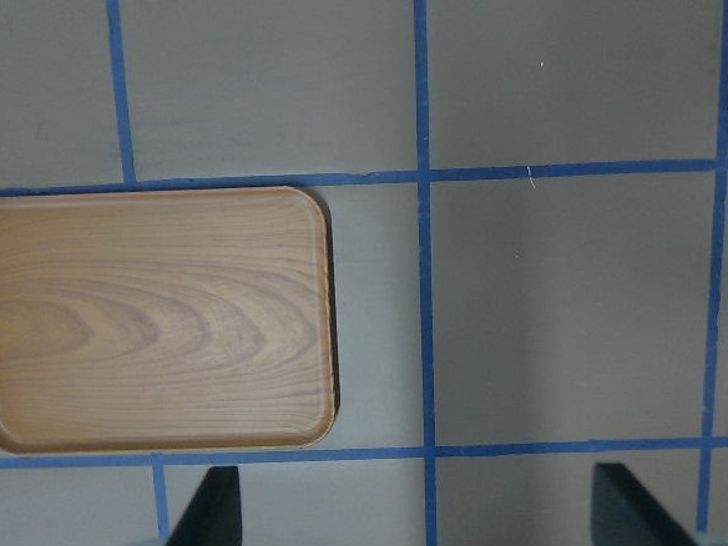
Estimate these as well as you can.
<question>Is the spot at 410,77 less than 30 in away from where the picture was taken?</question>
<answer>yes</answer>
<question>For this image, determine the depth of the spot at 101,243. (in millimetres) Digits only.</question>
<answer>488</answer>
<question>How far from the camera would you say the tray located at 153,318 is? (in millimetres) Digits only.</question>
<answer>497</answer>
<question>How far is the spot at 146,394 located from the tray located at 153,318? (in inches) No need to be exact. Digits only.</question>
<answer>3</answer>
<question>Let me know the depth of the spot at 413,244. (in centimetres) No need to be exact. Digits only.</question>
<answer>48</answer>
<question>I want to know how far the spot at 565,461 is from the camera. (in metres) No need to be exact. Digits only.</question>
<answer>0.51</answer>
